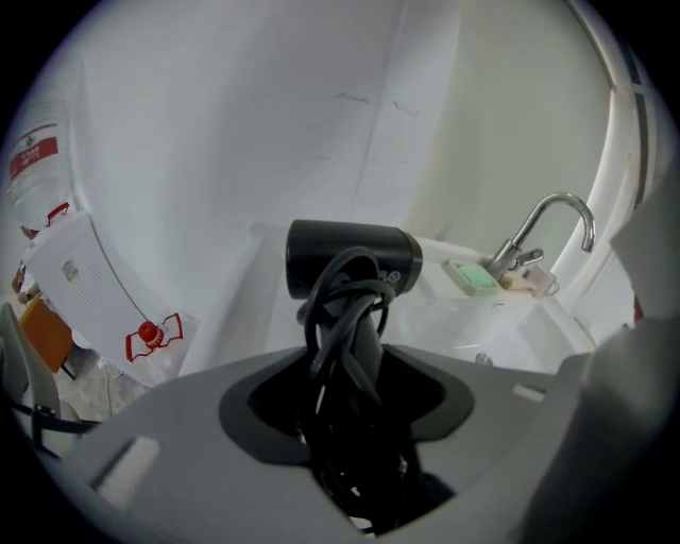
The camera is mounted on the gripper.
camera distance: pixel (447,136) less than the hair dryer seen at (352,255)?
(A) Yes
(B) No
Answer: (B) No
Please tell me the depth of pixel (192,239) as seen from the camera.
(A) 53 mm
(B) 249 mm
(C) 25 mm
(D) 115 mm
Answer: (B) 249 mm
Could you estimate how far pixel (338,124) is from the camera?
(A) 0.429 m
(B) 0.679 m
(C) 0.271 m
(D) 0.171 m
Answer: (D) 0.171 m
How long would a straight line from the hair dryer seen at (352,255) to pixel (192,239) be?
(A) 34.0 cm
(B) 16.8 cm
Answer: (A) 34.0 cm
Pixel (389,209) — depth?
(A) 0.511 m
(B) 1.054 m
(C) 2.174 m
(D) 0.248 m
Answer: (D) 0.248 m
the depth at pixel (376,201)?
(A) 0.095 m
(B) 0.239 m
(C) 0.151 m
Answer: (B) 0.239 m
